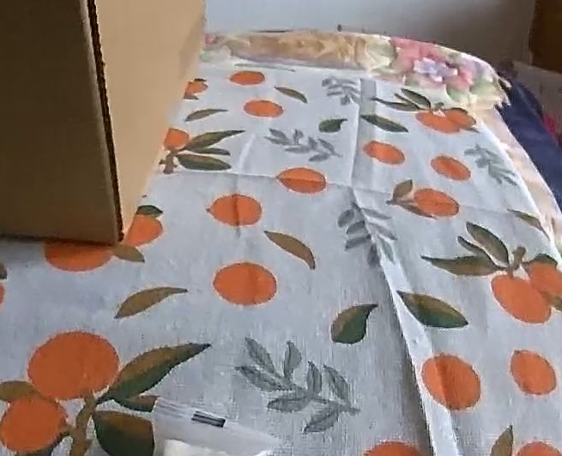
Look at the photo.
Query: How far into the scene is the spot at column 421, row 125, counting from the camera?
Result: 11.2 inches
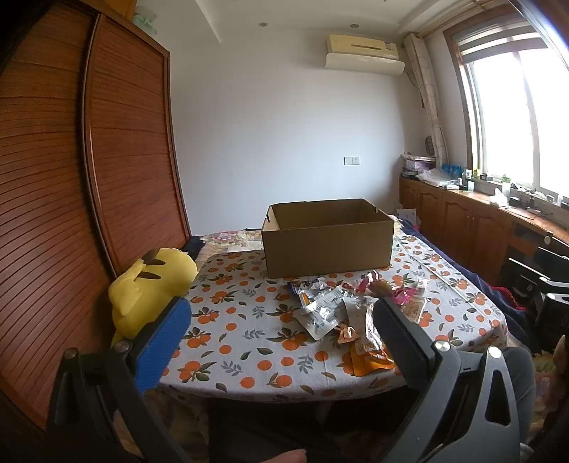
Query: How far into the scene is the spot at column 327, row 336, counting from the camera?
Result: 12.7 inches
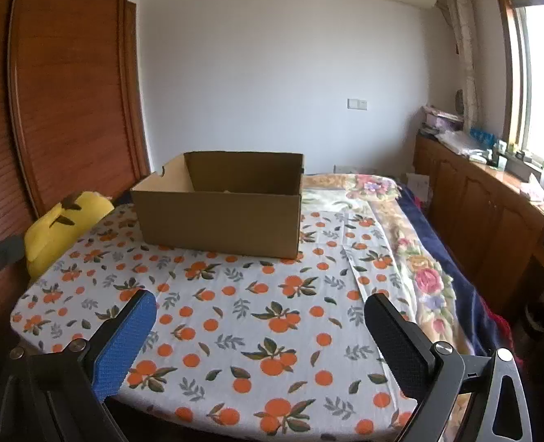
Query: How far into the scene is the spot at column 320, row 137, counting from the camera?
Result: 80.4 inches
